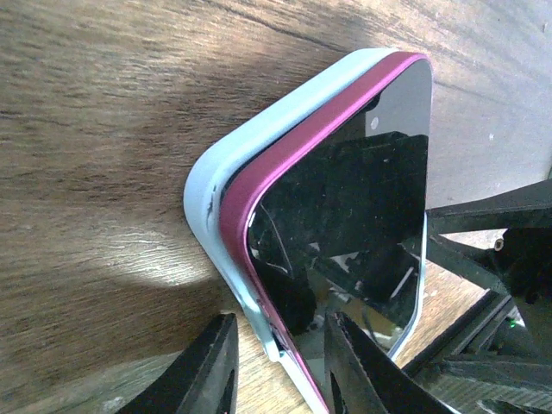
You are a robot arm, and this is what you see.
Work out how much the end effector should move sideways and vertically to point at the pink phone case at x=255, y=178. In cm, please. Left by 0.5 cm; up by 4.9 cm
